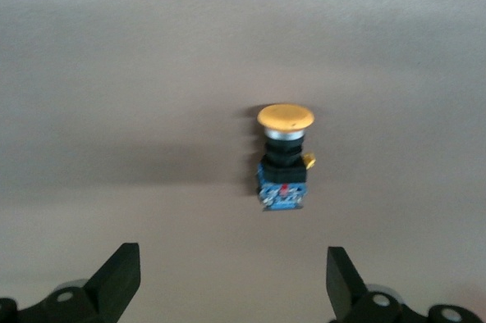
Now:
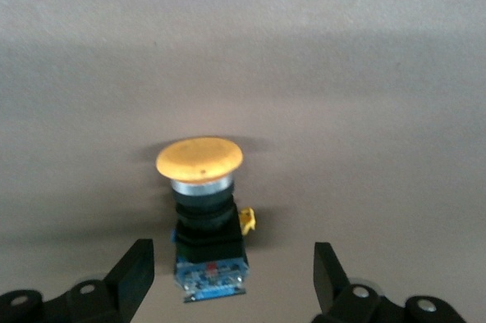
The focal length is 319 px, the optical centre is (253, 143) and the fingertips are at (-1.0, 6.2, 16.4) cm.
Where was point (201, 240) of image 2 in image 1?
[279, 169]
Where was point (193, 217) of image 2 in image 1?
[276, 154]
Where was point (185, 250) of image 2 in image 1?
[268, 175]
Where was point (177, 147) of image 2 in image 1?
[270, 108]
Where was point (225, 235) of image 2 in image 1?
[295, 168]
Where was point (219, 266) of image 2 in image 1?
[289, 188]
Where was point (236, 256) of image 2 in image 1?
[301, 182]
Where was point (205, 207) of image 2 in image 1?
[286, 148]
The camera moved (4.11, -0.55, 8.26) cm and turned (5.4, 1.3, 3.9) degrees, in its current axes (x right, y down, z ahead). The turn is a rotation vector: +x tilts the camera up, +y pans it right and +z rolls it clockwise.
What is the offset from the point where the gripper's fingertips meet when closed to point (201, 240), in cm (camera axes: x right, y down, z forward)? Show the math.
Same point in image 1: (279, 169)
Lens distortion: small
Corrected for the turn = (279, 169) rotated by (-5.4, -1.3, -3.9) degrees = (275, 198)
Shift in x = 275 − 201 = 74 px
Pixels from centre = 275 − 253 = 22 px
Depth = (focal length × move right − pixels from centre × move ahead) / shift = (319 × 4.11 − 22 × 8.26) / 74 = (1311.09 − 181.72) / 74 = 1129.37 / 74 = 15.3 cm
Right of the camera = (x − centre x) × depth / focal length = (201 − 253) × 15.3 / 319 = -2.5 cm
Down from the camera = (y − centre y) × depth / focal length = (240 − 143) × 15.3 / 319 = 4.7 cm
From the fingertips = (right, down, depth) − fingertips = (-2.5, 4.7, 15.3) − (-1.0, 6.2, 16.4) = (-1.5, -1.5, -1.1) cm
Between the fingers? maybe
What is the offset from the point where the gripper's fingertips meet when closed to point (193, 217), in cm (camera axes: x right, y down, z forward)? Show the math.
Same point in image 1: (276, 154)
Lens distortion: small
Corrected for the turn = (276, 154) rotated by (-5.4, -1.3, -3.9) degrees = (271, 183)
Shift in x = 271 − 193 = 78 px
Pixels from centre = 271 − 253 = 18 px
Depth = (focal length × move right − pixels from centre × move ahead) / shift = (319 × 4.11 − 18 × 8.26) / 78 = (1311.09 − 148.68) / 78 = 1162.41 / 78 = 14.9 cm
Right of the camera = (x − centre x) × depth / focal length = (193 − 253) × 14.9 / 319 = -2.8 cm
Down from the camera = (y − centre y) × depth / focal length = (217 − 143) × 14.9 / 319 = 3.5 cm
From the fingertips = (right, down, depth) − fingertips = (-2.8, 3.5, 14.9) − (-1.0, 6.2, 16.4) = (-1.8, -2.7, -1.5) cm
Between the fingers? no
